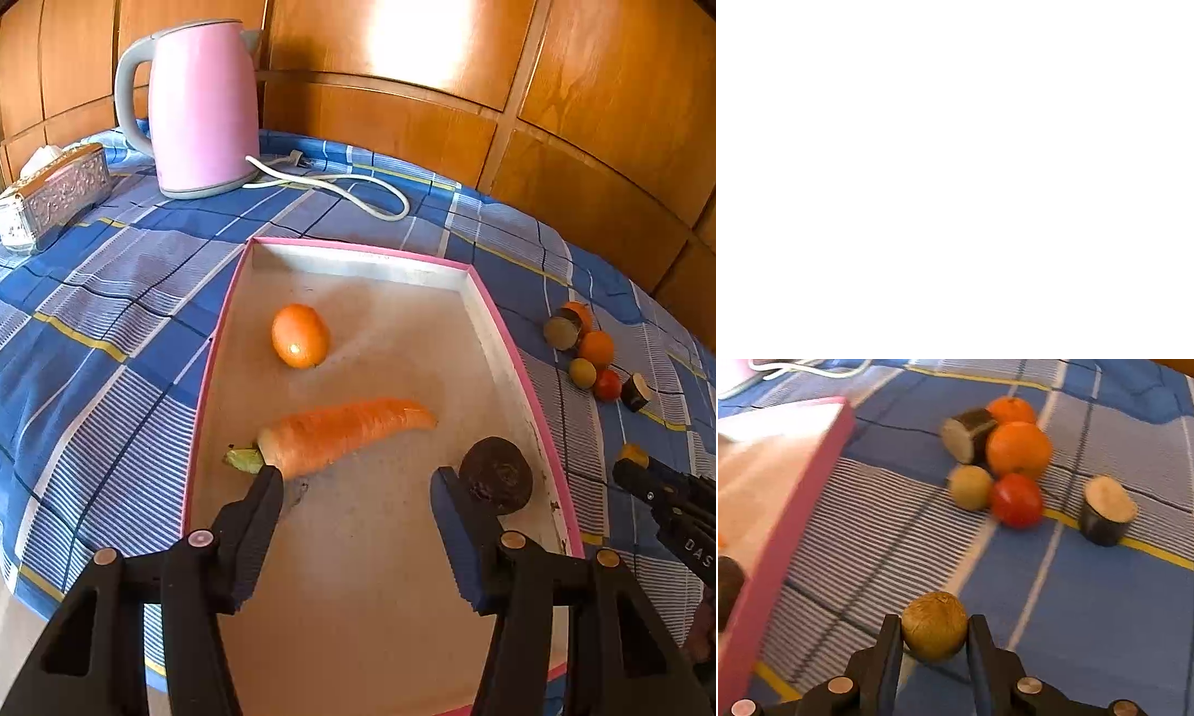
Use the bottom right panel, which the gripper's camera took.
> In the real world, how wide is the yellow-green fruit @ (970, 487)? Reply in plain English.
Probably around 2.6 cm.
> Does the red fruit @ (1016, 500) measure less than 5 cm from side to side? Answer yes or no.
yes
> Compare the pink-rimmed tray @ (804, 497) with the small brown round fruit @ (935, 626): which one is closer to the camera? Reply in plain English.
The nearer one is the small brown round fruit.
